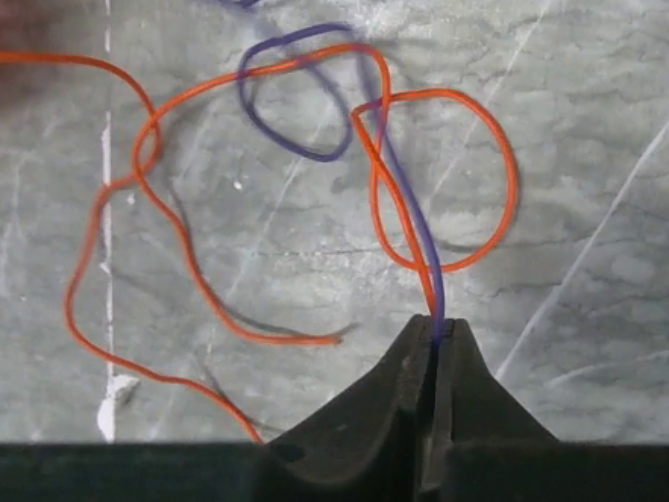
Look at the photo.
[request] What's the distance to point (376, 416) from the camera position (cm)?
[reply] Around 8.8 cm.
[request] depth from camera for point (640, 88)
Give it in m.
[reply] Around 0.141 m.
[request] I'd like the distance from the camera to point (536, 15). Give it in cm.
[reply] Around 14.7 cm.
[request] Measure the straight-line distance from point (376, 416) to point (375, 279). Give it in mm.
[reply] Around 96 mm.
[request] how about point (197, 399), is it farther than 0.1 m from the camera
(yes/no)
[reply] Yes.
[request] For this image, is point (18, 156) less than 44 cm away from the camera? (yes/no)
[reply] Yes.
